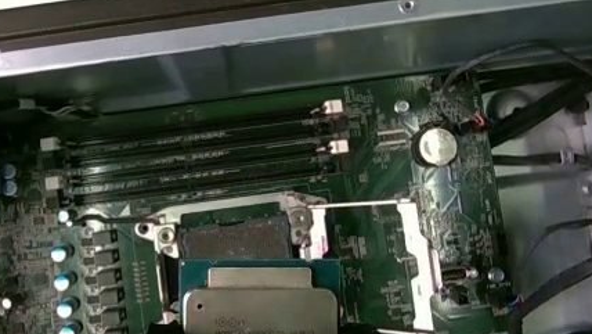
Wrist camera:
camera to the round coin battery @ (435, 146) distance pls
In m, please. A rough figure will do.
0.29 m
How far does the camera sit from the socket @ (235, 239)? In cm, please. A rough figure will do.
29 cm
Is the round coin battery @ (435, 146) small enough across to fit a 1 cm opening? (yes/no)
no
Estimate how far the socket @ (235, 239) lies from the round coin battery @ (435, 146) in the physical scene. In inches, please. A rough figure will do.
5 in
